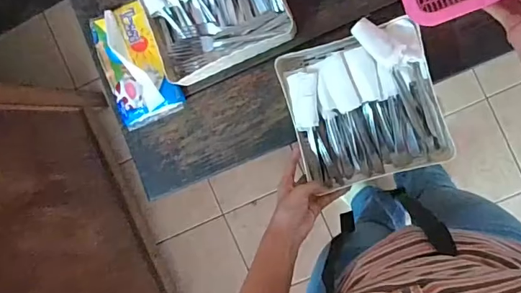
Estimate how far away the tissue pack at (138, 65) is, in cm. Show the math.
Edge pixels: (107, 10), (156, 120)
Physical size ≈ 19.6 cm
Size in pixels = √((156 - 107)² + (120 - 10)²) = 120 px
Focal length ≈ 440 px
Distance = focal length · physical size / size in pixels = 440 · 19.6 / 120 = 71.9 cm
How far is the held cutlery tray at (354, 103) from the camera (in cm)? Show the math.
Edge pixels: (359, 20), (404, 171)
Physical size ≈ 23.0 cm
Size in pixels = √((404 - 359)² + (171 - 20)²) = 158 px
Distance = focal length · physical size / size in pixels = 440 · 23.0 / 158 = 64.1 cm
